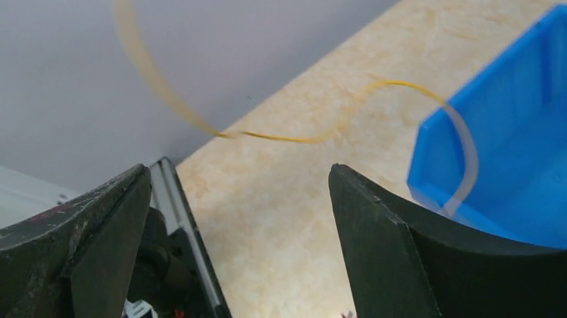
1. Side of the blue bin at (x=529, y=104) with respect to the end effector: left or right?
right
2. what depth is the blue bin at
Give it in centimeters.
40.0
